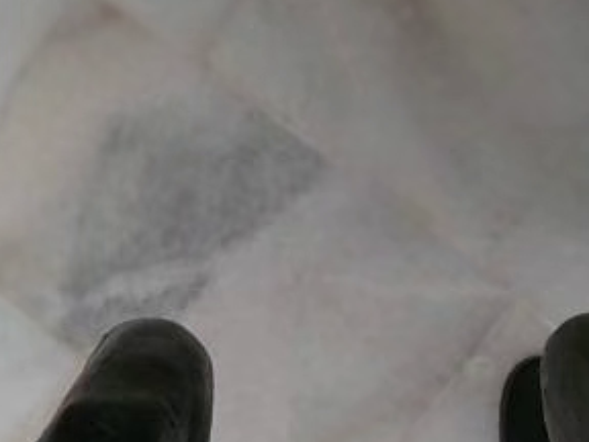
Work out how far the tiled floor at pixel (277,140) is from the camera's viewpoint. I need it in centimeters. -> 67.1 centimeters
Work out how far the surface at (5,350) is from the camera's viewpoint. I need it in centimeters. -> 69.4 centimeters
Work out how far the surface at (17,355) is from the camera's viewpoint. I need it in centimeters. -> 69.2 centimeters
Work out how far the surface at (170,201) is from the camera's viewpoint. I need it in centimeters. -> 68.1 centimeters
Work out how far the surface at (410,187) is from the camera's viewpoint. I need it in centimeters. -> 65.1 centimeters
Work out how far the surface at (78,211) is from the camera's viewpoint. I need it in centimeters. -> 69.3 centimeters
